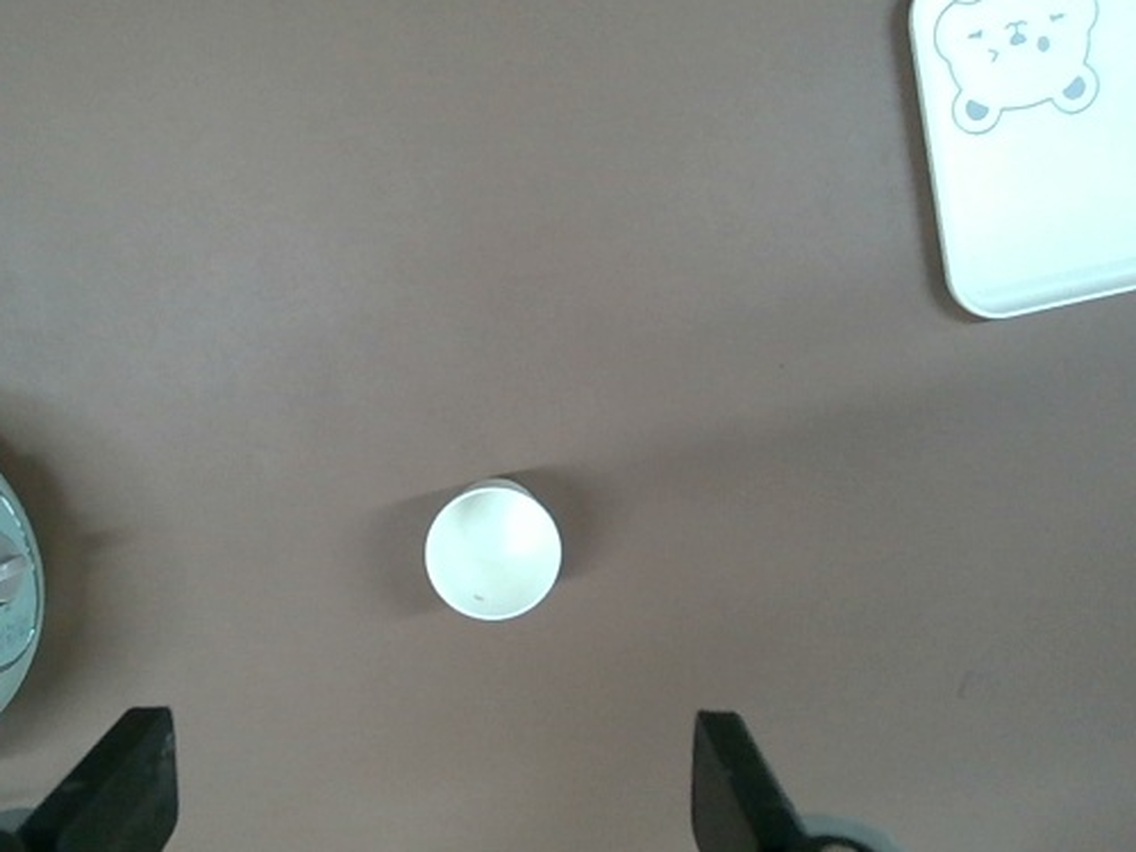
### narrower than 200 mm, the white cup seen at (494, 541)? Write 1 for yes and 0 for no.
1

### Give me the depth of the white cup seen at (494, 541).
512 mm.

